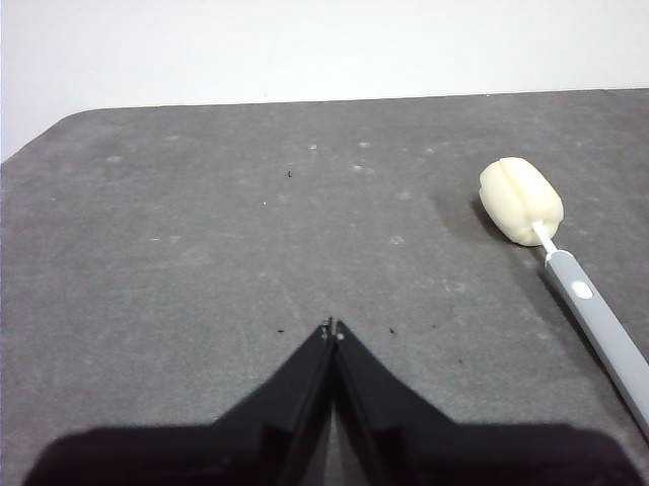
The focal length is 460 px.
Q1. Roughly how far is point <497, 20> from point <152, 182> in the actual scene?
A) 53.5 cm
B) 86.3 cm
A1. A)

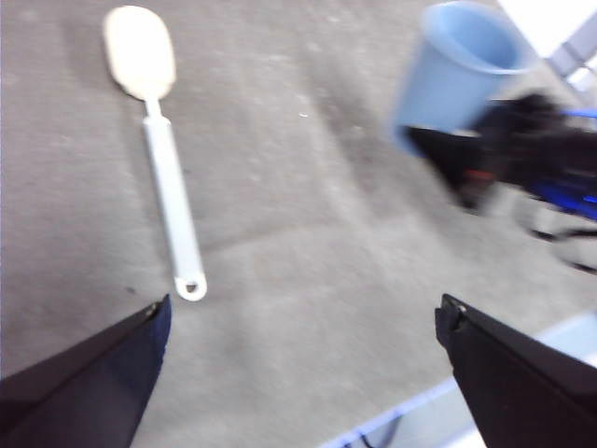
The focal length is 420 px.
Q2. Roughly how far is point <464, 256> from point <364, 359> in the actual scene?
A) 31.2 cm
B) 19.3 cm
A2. B)

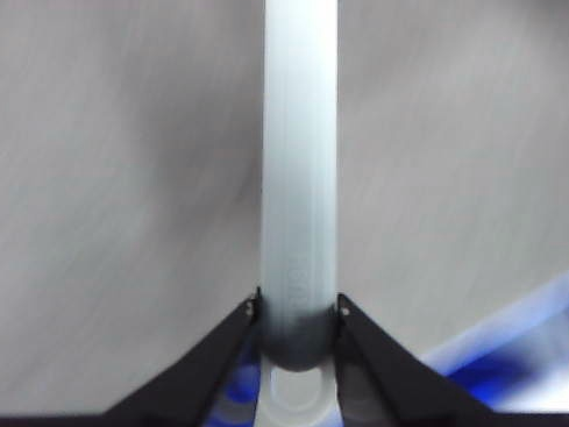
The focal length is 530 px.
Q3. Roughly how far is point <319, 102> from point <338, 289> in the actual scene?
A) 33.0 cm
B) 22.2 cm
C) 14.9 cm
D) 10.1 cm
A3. B)

